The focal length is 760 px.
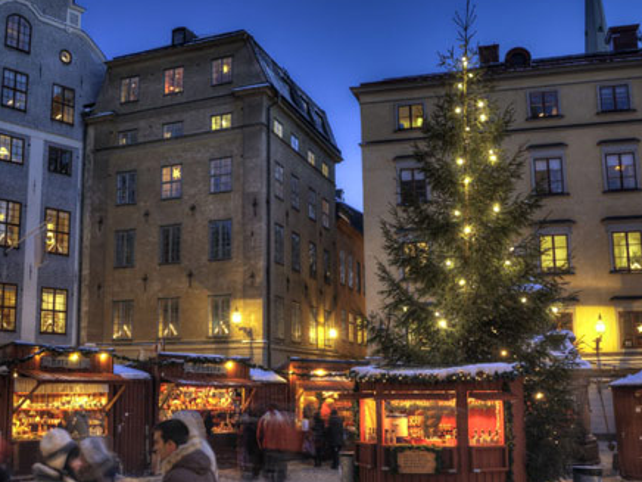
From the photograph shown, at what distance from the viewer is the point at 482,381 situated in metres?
14.3

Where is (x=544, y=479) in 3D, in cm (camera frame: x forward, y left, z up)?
(1668, -479, -515)

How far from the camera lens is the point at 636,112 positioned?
36.1m

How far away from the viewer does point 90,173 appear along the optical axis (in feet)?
118

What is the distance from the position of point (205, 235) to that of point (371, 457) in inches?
818

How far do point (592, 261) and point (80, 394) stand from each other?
2336 cm

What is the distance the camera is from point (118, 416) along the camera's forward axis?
22871 millimetres

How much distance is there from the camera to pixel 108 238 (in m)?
35.3

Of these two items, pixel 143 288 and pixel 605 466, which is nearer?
pixel 605 466

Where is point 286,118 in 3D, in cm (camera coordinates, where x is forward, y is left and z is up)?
(3686, 169, 589)

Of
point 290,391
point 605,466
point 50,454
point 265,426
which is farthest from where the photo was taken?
point 290,391

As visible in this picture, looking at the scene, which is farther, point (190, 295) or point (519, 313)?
point (190, 295)

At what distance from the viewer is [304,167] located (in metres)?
39.2

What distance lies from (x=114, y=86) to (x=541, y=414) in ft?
89.5

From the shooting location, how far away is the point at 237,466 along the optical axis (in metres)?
25.7

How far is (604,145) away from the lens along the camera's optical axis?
3604cm

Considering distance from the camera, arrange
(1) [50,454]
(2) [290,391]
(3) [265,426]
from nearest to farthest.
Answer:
(1) [50,454] → (3) [265,426] → (2) [290,391]

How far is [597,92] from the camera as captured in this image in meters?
36.5

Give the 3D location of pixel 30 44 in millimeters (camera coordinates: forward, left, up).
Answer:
(34228, 13321, 8982)

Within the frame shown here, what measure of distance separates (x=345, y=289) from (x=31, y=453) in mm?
26617

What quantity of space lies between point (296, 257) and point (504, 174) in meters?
19.6

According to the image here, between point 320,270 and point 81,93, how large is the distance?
1510 cm

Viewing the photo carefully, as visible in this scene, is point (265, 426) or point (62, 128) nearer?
point (265, 426)
